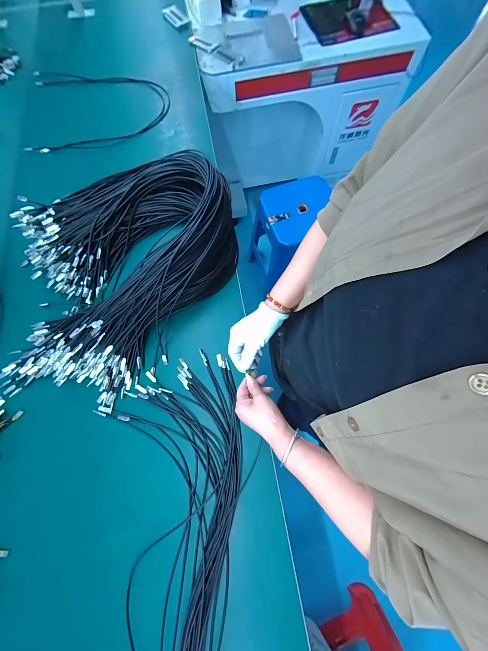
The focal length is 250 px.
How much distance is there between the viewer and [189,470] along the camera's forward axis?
0.48m

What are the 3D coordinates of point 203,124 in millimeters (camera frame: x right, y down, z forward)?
(-135, -662, 823)

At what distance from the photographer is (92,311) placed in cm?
52.3

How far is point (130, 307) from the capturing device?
0.49m

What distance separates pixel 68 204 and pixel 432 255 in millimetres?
718

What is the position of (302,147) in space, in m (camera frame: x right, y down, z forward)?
(0.304, -0.933, 1.305)

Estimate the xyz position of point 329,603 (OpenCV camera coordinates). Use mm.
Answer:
(317, 1038, 902)

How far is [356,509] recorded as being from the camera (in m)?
0.26

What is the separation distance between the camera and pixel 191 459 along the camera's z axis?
1.590 feet

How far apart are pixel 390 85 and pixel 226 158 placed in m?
0.75

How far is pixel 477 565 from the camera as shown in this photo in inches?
5.75

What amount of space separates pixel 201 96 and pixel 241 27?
0.38 m

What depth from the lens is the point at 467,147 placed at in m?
0.15

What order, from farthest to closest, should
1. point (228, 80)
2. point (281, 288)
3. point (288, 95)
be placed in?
point (288, 95)
point (228, 80)
point (281, 288)

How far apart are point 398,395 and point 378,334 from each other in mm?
44

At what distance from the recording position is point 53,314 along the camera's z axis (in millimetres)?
571

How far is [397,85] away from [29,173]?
4.628 feet

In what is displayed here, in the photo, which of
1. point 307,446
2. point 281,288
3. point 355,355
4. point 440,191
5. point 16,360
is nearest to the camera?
point 440,191

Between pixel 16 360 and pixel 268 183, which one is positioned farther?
pixel 268 183

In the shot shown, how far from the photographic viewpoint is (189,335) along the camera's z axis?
56.3 centimetres

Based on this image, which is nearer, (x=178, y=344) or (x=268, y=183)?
(x=178, y=344)

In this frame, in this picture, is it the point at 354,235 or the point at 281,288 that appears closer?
the point at 354,235

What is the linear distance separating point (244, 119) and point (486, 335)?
1261 millimetres
